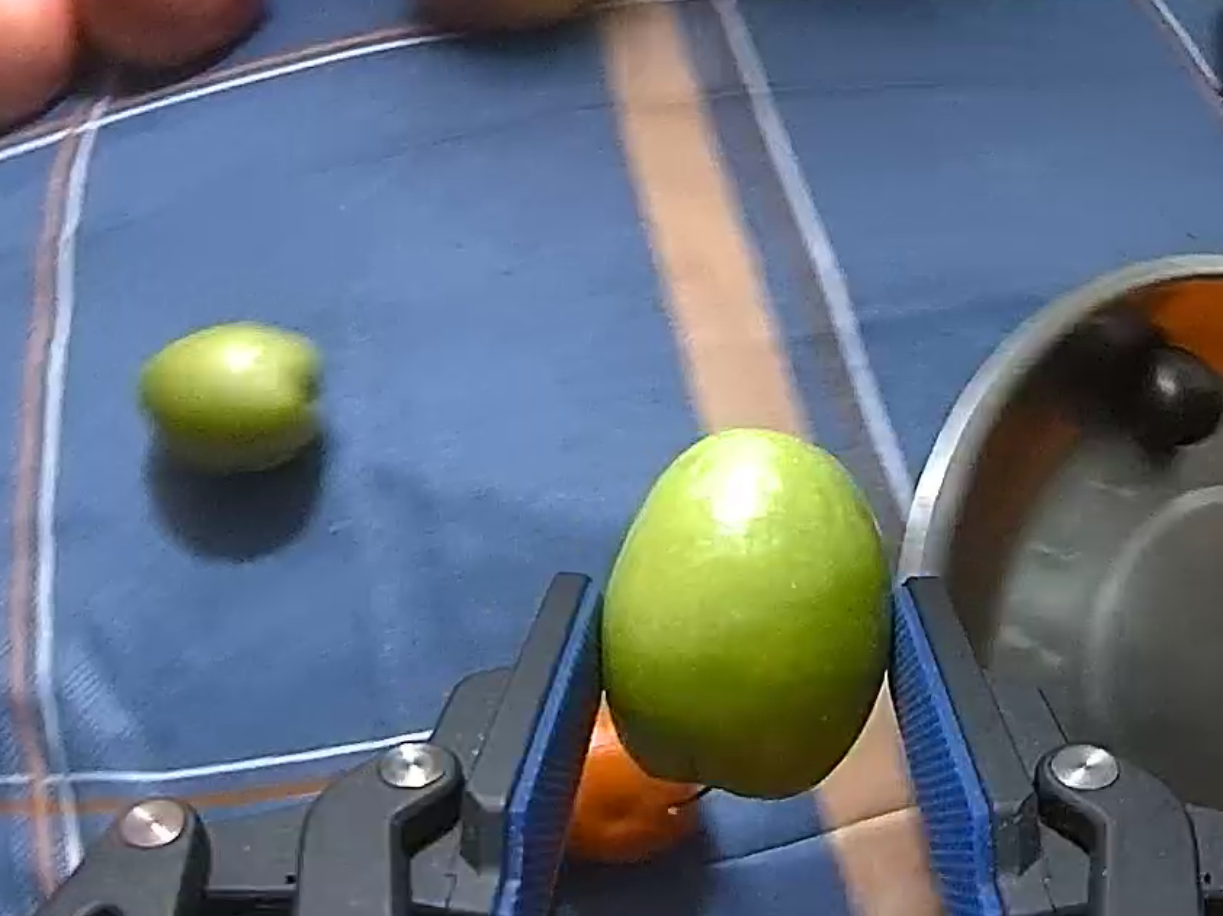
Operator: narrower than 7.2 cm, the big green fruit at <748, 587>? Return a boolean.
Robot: true
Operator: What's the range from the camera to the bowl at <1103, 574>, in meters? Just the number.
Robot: 0.218
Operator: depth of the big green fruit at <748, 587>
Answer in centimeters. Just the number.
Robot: 10.3
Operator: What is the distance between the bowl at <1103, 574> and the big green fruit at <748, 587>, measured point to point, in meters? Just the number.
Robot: 0.153
